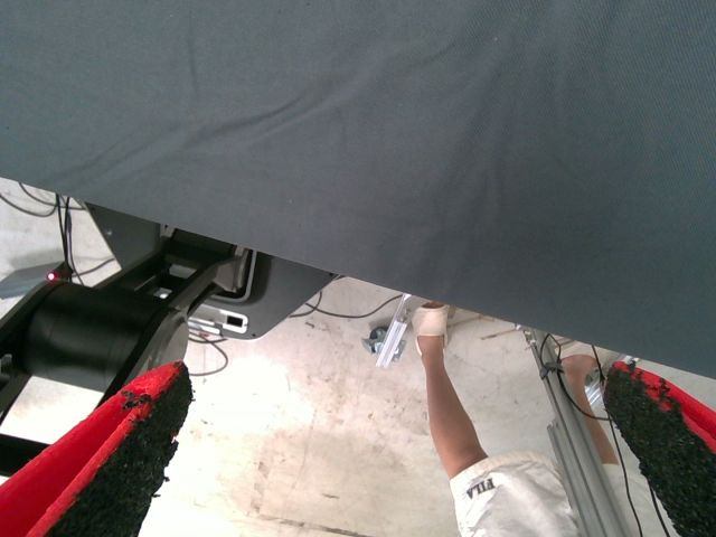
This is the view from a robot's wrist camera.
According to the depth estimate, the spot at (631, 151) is 8.6 in from the camera.
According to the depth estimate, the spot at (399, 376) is 63.0 in from the camera.
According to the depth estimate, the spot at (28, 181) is 9.8 in from the camera.
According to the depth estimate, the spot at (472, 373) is 62.0 in from the camera.
